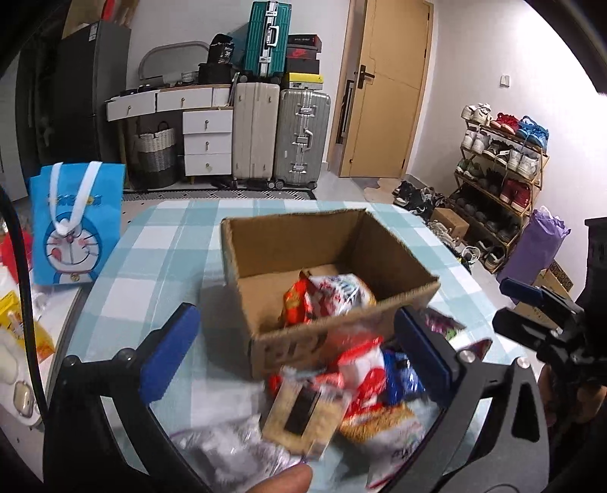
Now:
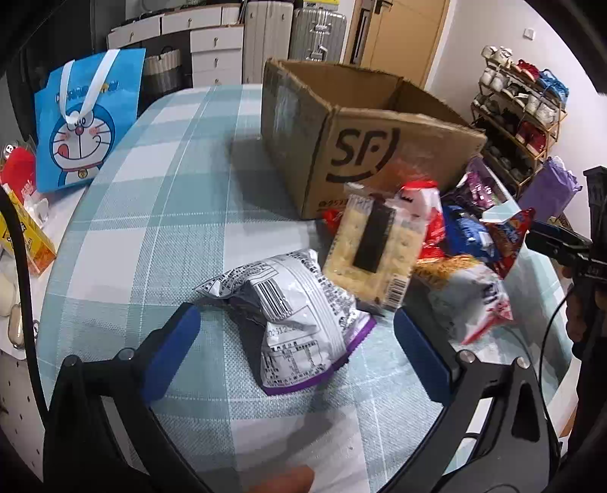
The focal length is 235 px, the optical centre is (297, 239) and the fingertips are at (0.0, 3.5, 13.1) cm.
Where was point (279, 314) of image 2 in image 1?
[222, 467]
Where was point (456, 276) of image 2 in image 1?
[371, 440]
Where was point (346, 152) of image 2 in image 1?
[276, 353]
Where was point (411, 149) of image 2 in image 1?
[347, 328]
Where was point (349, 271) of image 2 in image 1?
[282, 433]
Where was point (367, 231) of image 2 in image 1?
[294, 409]
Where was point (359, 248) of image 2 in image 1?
[288, 420]
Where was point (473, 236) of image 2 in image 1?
[412, 387]
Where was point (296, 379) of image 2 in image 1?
out of view
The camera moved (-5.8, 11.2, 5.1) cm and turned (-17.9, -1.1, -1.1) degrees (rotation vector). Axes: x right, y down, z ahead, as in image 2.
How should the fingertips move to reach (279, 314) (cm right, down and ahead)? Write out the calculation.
Same point in image 1: (222, 467)
Lens distortion: too large to triangulate
Depth by eye: about 13.7 cm
Right of the camera: about -1.1 cm
Down from the camera: about 4.6 cm
From the fingertips = (right, down, depth) - fingertips = (-1.1, 4.6, 13.7) - (0.0, 3.5, 13.1) = (-1.1, 1.1, 0.6) cm
Between the fingers? maybe
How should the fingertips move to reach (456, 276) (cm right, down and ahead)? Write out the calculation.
Same point in image 1: (371, 440)
Lens distortion: too large to triangulate
Depth by eye: about 16.2 cm
Right of the camera: about 13.3 cm
Down from the camera: about 3.1 cm
From the fingertips = (right, down, depth) - fingertips = (13.3, 3.1, 16.2) - (0.0, 3.5, 13.1) = (13.3, -0.4, 3.1) cm
Between the fingers? no
